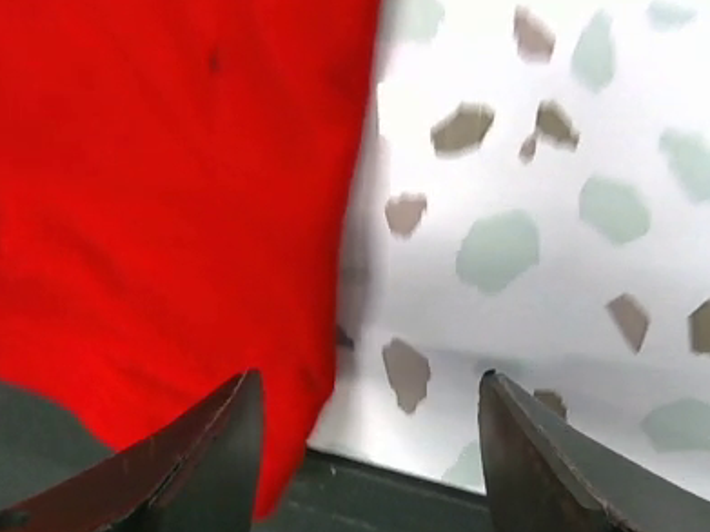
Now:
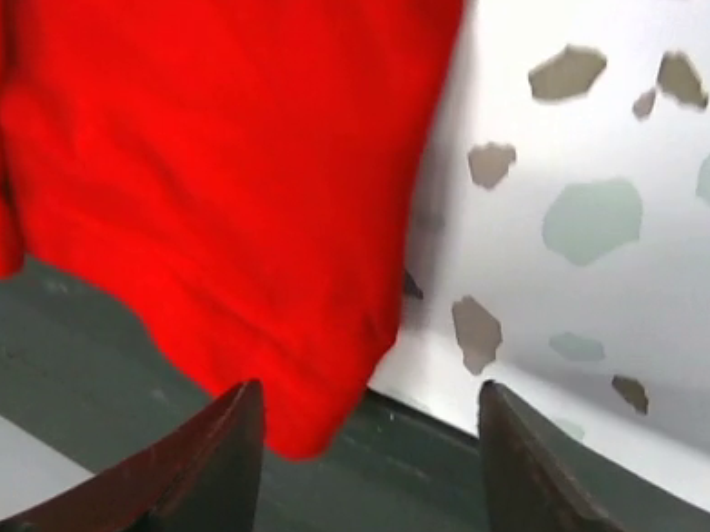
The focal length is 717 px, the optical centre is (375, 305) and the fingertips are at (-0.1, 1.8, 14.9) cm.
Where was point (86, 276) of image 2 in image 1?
[7, 377]
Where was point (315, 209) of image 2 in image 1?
[248, 272]
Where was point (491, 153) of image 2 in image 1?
[404, 203]
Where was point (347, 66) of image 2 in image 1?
[274, 137]
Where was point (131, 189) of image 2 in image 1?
[59, 279]
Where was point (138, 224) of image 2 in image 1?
[66, 313]
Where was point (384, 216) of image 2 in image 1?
[316, 268]
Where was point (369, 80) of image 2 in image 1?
[295, 147]
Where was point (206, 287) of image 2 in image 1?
[139, 365]
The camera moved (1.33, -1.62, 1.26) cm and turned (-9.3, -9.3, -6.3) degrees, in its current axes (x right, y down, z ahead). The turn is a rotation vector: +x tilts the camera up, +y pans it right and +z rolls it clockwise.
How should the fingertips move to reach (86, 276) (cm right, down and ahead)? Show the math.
Match in image 1: (7, 377)
Lens distortion: small
With the camera's turn undone = (7, 377) rotated by (9.3, 9.3, 6.3) degrees = (144, 227)
Parallax in x = 144 − 86 = 58 px
Pixels from centre = 144 − 375 = -231 px
Depth = (focal length × move right − pixels from centre × move ahead) / parallax = (717 × 1.33 − (-231) × 1.26) / 58 = (953.61 − (-291.06)) / 58 = 1244.67 / 58 = 21.5 cm
Right of the camera = (x − centre x) × depth / focal length = (86 − 375) × 21.5 / 717 = -8.7 cm
Down from the camera = (y − centre y) × depth / focal length = (276 − 305) × 21.5 / 717 = -0.9 cm
From the fingertips = (right, down, depth) − fingertips = (-8.7, -0.9, 21.5) − (-0.1, 1.8, 14.9) = (-8.6, -2.7, 6.6) cm
If I closed now, would that point be between the fingertips? no
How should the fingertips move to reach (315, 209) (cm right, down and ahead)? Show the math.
Match in image 1: (248, 272)
Lens distortion: small
With the camera's turn undone = (248, 272) rotated by (9.3, 9.3, 6.3) degrees = (375, 147)
Parallax in y = 147 − 209 = -62 px
Pixels from centre = 147 − 305 = -158 px
Depth = (focal length × move down − pixels from centre × move ahead) / parallax = (717 × (-1.62) − (-158) × 1.26) / (-62) = (-1161.54 − (-199.08)) / (-62) = -962.46 / (-62) = 15.5 cm
Right of the camera = (x − centre x) × depth / focal length = (315 − 375) × 15.5 / 717 = -1.3 cm
Down from the camera = (y − centre y) × depth / focal length = (209 − 305) × 15.5 / 717 = -2.1 cm
From the fingertips = (right, down, depth) − fingertips = (-1.3, -2.1, 15.5) − (-0.1, 1.8, 14.9) = (-1.2, -3.9, 0.6) cm
If I closed now, would that point be between the fingertips? no
